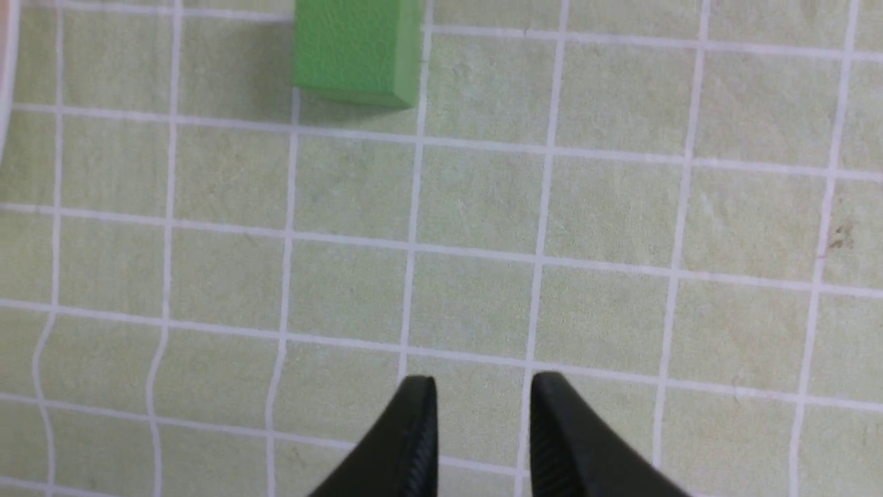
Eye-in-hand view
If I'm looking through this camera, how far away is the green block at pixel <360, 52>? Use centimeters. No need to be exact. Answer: 20
